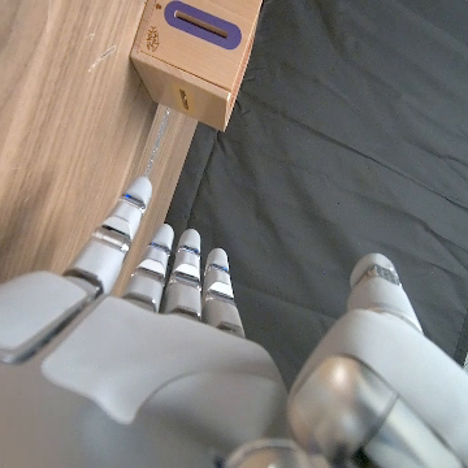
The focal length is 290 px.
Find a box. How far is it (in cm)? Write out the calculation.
Position in the image: (195, 34)
Endpoints: (138, 33), (245, 66)
Span in pixels = √((245 − 138)² + (66 − 33)²) = 112 px
True span ≈ 9.1 cm
Depth = focal length × true span ÷ span in pixels = 290 × 9.1 ÷ 112 = 23.6 cm
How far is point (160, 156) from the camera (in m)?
0.44
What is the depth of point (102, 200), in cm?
28.2
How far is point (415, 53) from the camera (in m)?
0.74
